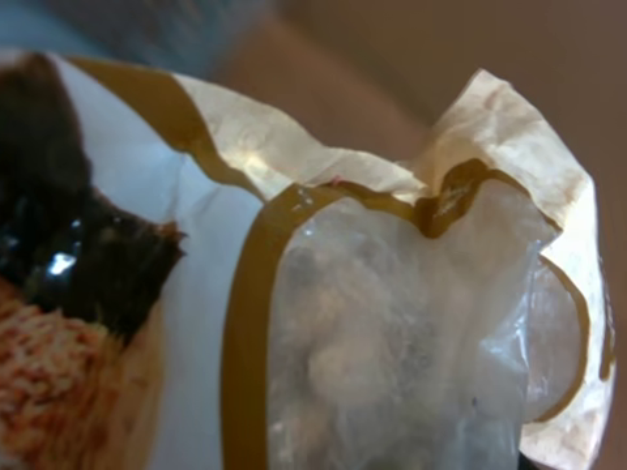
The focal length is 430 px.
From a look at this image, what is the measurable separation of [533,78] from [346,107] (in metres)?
0.24

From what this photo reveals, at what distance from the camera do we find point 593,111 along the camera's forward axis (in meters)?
0.49

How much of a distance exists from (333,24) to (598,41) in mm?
332

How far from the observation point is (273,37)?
1.704ft

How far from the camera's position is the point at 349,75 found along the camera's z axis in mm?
596

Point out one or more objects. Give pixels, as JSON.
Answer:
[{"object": "bag", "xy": [362, 325]}]

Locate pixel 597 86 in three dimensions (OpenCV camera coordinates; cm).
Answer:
(33.4, -17.5, 46.9)

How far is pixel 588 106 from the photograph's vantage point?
1.607 ft

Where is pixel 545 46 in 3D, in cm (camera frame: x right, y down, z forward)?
(27.0, -22.0, 47.0)

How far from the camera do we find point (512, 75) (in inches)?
20.28

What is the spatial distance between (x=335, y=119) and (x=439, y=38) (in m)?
0.17

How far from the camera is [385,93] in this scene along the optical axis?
0.62m

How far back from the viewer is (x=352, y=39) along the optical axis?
0.60 metres

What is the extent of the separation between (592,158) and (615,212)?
103mm

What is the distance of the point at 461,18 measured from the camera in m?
0.50
